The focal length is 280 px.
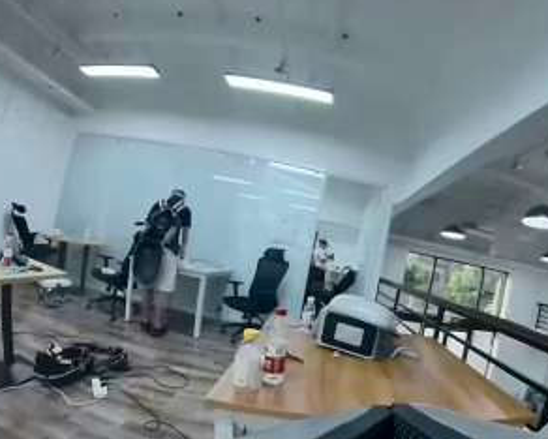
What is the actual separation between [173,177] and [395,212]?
352.2 cm

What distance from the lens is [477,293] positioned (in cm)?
566.6

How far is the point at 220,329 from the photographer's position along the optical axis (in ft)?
12.336

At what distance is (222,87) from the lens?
15.576ft

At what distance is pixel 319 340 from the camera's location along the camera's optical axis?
3.832ft

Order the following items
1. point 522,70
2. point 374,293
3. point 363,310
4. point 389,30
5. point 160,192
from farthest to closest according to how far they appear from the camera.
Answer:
point 160,192 > point 374,293 > point 389,30 > point 522,70 > point 363,310

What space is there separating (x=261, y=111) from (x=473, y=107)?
329.0cm

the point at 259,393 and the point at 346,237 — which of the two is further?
the point at 346,237

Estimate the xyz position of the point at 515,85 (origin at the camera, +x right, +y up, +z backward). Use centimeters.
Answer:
(140.4, 94.4, -130.1)

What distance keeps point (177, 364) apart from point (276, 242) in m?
2.215

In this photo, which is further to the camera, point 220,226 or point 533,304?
point 533,304

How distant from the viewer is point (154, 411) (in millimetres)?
1720

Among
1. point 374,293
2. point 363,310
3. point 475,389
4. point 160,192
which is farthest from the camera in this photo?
point 160,192

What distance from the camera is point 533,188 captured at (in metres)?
3.907

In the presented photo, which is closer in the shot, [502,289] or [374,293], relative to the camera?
[374,293]

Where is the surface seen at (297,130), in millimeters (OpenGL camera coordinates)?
(308, 1363, -4433)

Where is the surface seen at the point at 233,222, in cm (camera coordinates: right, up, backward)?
(-59.1, -3.8, -442.4)

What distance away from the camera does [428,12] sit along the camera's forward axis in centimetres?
238.1

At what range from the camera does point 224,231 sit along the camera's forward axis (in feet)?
14.496

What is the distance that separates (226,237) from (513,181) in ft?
16.772

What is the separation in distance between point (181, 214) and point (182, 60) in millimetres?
2743

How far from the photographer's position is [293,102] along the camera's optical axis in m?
4.474

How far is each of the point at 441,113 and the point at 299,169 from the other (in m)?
2.265
